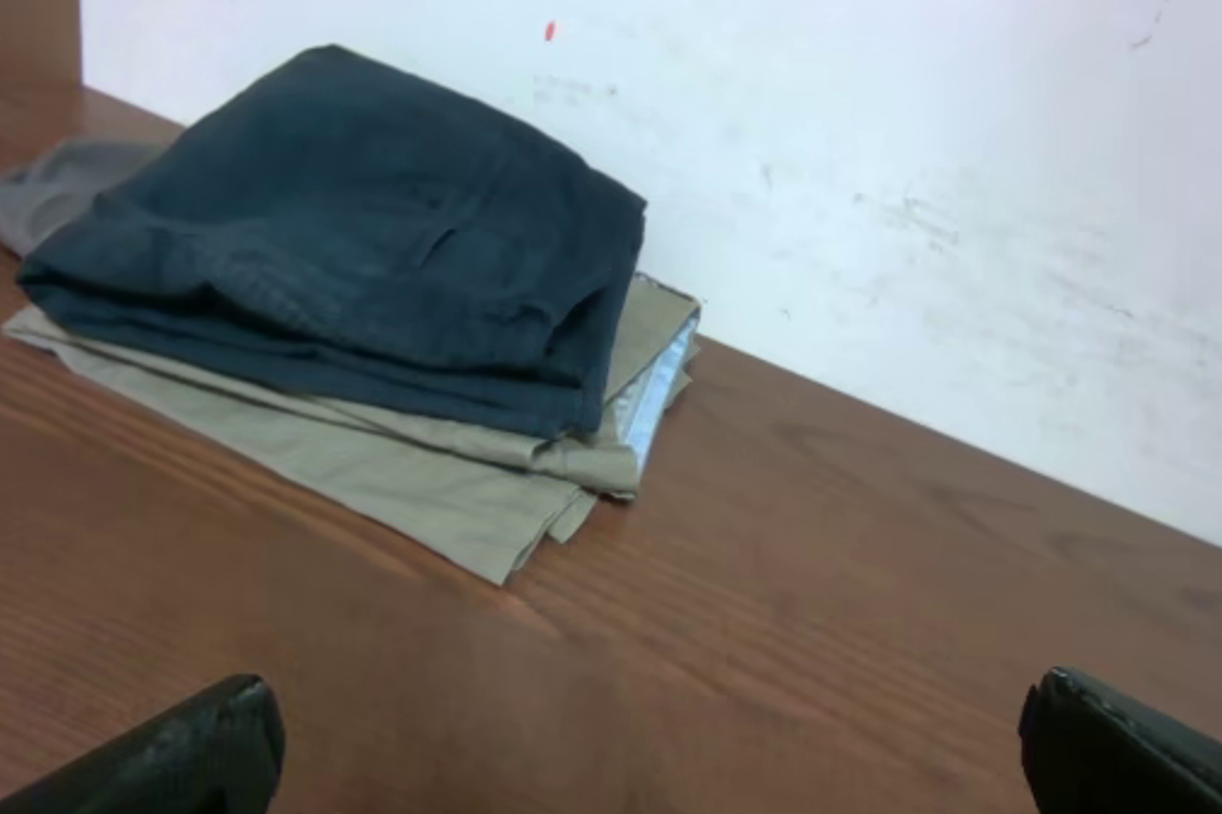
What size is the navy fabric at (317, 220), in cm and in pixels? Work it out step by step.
True size ≈ 25.1 cm
Edges: (140, 172), (620, 303)
Size in pixels = sqrt((620 - 140)^2 + (303 - 172)^2) = 498 px
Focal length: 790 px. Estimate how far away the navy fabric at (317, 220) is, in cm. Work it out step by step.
Depth = focal length * true size / size in pixels = 790 * 25.1 / 498 = 39.8 cm
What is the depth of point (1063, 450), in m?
0.61
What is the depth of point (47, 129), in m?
0.53
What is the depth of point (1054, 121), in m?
0.50
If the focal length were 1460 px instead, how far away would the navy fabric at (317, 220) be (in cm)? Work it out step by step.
Depth = focal length * true size / size in pixels = 1460 * 25.1 / 498 = 73.6 cm
